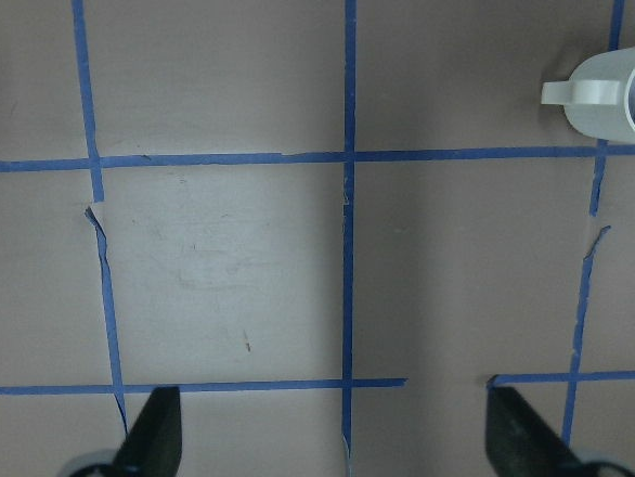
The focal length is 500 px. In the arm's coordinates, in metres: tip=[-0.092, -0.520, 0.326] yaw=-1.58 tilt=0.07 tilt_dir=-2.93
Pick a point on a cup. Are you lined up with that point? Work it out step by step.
Cup: at (597, 97)
Where the gripper would land: (300, 215)
Gap right in the image ≈ 0.228 m
Gap up in the image ≈ 0.102 m
Image right, in the arm's axes = (cos(yaw), sin(yaw)) = (cos(-1.58), sin(-1.58)) = (-0.009, -1.000)
Image up, in the arm's axes = (-sin(yaw), cos(yaw)) = (1.000, -0.009)
Move = gap right · image right + gap up · image up = 0.228 · (-0.009, -1.000) + 0.102 · (1.000, -0.009) = (0.100, -0.229) m
Target = tip + move = (-0.092, -0.520) + (0.100, -0.229) = (0.008, -0.749) m
Length of the move = √(0.100² + (-0.229)²) = 0.250 m
Lined up (within 0.02 m)? 0.250 ≥ 0.02, so no
